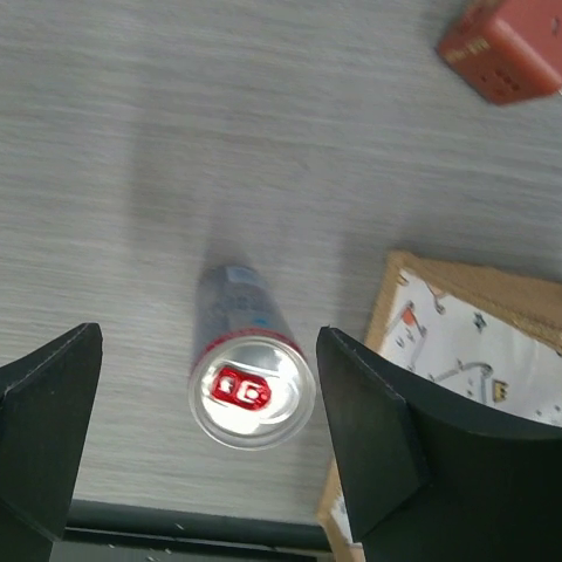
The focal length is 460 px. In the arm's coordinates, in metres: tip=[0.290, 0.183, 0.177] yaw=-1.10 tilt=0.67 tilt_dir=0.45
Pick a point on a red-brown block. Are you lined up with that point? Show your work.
Red-brown block: at (520, 48)
Going straight down, the gripper lands at: (206, 259)
Error right in the picture: about 0.159 m
Error up in the picture: about 0.119 m
Picture right, in the arm's axes = (cos(yaw), sin(yaw)) = (cos(-1.10), sin(-1.10)) = (0.454, -0.891)
Picture up, in the arm's axes = (-sin(yaw), cos(yaw)) = (0.891, 0.454)
Move = error right * picture right + error up * picture up = 0.159 * (0.454, -0.891) + 0.119 * (0.891, 0.454) = (0.178, -0.088) m
New position = tip + move = (0.290, 0.183) + (0.178, -0.088) = (0.468, 0.095) m
Length of the move = sqrt(0.178^2 + (-0.088)^2) = 0.199 m
Lined up (within 0.02 m)? 0.199 >= 0.02, so no
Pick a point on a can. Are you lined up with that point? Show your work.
Can: at (251, 390)
Going straight down, the gripper lands at: (206, 259)
Error right in the picture: about 0.018 m
Error up in the picture: about -0.034 m
Picture right, in the arm's axes = (cos(yaw), sin(yaw)) = (cos(-1.10), sin(-1.10)) = (0.454, -0.891)
Picture up, in the arm's axes = (-sin(yaw), cos(yaw)) = (0.891, 0.454)
Move = error right * picture right + error up * picture up = 0.018 * (0.454, -0.891) + (-0.034) * (0.891, 0.454) = (-0.022, -0.031) m
New position = tip + move = (0.290, 0.183) + (-0.022, -0.031) = (0.268, 0.152) m
Length of the move = sqrt((-0.022)^2 + (-0.031)^2) = 0.038 m
Lined up (within 0.02 m)? 0.038 >= 0.02, so no
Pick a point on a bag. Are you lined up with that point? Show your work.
Bag: at (478, 353)
Going straight down, the gripper lands at: (206, 259)
Error right in the picture: about 0.133 m
Error up in the picture: about -0.030 m
Picture right, in the arm's axes = (cos(yaw), sin(yaw)) = (cos(-1.10), sin(-1.10)) = (0.454, -0.891)
Picture up, in the arm's axes = (-sin(yaw), cos(yaw)) = (0.891, 0.454)
Move = error right * picture right + error up * picture up = 0.133 * (0.454, -0.891) + (-0.030) * (0.891, 0.454) = (0.034, -0.132) m
New position = tip + move = (0.290, 0.183) + (0.034, -0.132) = (0.324, 0.051) m
Length of the move = sqrt(0.034^2 + (-0.132)^2) = 0.136 m
Lined up (within 0.02 m)? 0.136 >= 0.02, so no
